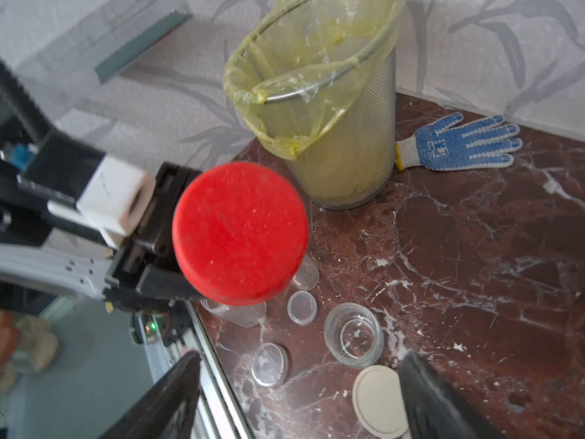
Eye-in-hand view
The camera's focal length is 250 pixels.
Question: In the wrist camera image, what side-to-side and up-down translation aligns the tool tip with the red cap seen at (239, 220)? Tell me briefly.
Answer: 2.8cm left and 3.8cm up, roughly.

Question: How far forward is the red cap seen at (239, 220), measured from the fingertips along where the gripper points? Tell me briefly.
Answer: 3.8cm ahead.

